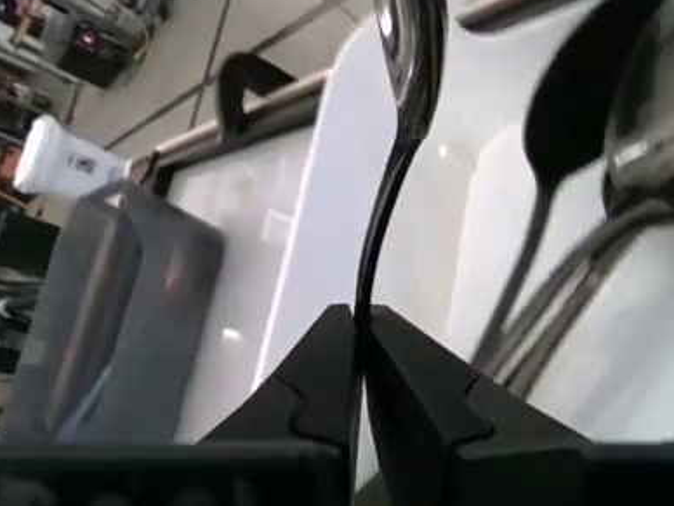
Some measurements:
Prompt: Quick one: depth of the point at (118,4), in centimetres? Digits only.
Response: 407.8

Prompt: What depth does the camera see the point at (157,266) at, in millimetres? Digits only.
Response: 373

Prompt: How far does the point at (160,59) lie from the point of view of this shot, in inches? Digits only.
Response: 144.0

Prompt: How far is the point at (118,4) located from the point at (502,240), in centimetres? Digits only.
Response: 460.4

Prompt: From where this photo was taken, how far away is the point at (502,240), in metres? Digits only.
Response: 0.218

